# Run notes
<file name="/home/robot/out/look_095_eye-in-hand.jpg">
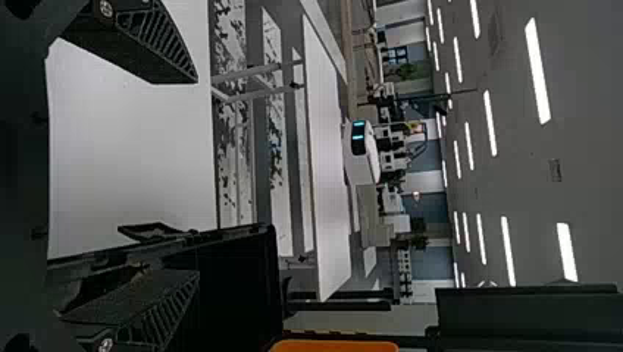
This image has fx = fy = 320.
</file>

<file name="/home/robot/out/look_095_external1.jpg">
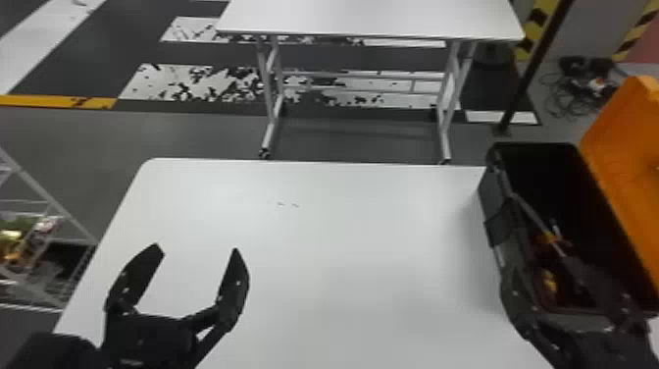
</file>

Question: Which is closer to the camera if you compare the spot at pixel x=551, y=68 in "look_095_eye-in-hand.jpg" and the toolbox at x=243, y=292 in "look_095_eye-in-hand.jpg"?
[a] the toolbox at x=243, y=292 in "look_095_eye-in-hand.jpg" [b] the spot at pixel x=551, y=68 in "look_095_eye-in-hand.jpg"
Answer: [a] the toolbox at x=243, y=292 in "look_095_eye-in-hand.jpg"

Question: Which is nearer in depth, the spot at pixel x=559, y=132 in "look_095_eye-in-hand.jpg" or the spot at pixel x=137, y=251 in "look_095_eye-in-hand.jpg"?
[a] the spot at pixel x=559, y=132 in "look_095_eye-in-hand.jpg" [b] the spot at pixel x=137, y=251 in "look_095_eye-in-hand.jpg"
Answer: [b] the spot at pixel x=137, y=251 in "look_095_eye-in-hand.jpg"

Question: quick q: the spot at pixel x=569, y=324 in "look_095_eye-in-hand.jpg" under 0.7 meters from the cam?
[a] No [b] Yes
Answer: [a] No

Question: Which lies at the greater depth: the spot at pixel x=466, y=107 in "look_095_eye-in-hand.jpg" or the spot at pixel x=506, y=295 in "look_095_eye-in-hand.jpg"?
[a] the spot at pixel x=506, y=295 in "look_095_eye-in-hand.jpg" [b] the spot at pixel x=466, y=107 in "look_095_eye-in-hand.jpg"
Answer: [b] the spot at pixel x=466, y=107 in "look_095_eye-in-hand.jpg"

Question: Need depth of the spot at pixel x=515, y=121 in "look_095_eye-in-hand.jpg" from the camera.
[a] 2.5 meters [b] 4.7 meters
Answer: [b] 4.7 meters

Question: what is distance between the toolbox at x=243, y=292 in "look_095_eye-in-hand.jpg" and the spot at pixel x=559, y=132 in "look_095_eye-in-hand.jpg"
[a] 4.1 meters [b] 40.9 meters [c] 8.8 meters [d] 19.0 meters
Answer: [a] 4.1 meters

